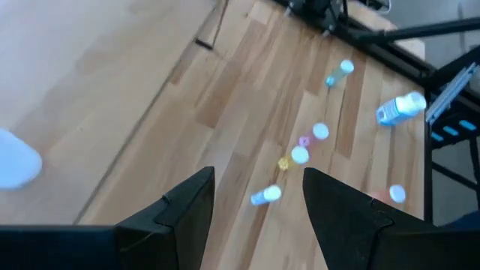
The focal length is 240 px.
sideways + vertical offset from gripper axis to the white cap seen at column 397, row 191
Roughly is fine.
Right 25 cm / down 17 cm.
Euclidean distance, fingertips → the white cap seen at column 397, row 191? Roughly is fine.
39 cm.
